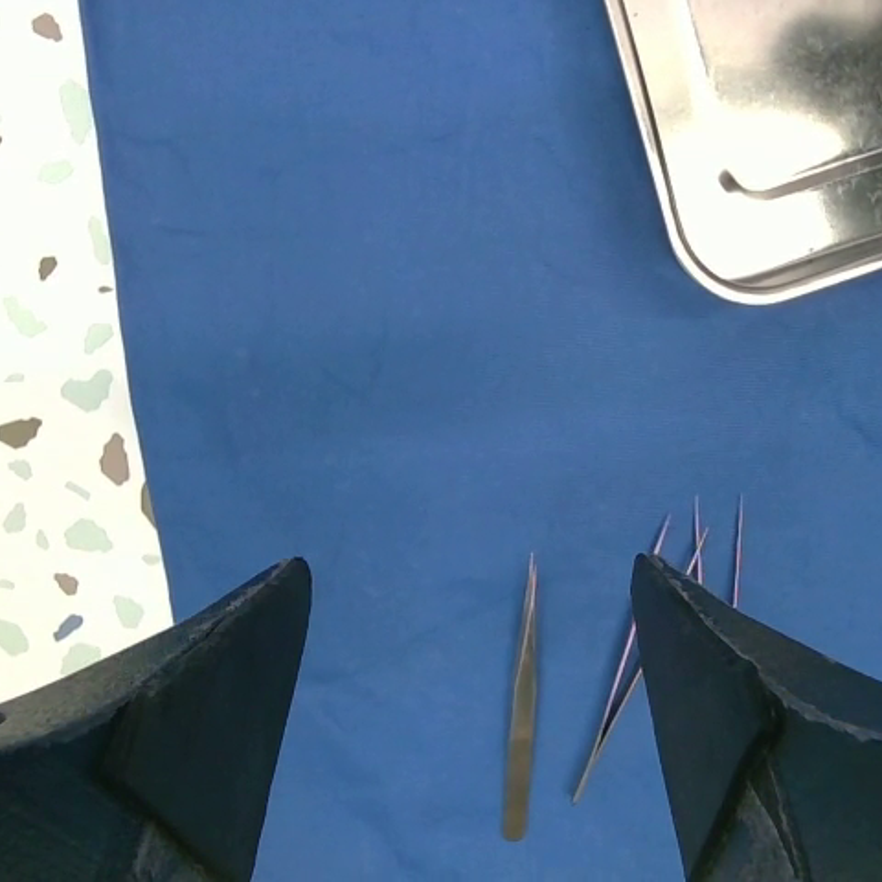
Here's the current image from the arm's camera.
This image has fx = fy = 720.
### How far is the soft blue cloth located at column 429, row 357 from the end of the gripper fingers? In inches, please. Just the number.
5.4

### Is the pointed tweezers located at column 519, row 780 positioned less than 10 inches from the arm's fingertips?
yes

### please estimate depth for the tray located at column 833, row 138
In inches, please. Just the number.
9.9

### Which way is the tray from the fingertips, left or right, and how far? In inches, please. Just the number. Use signs: + is right.
4.8

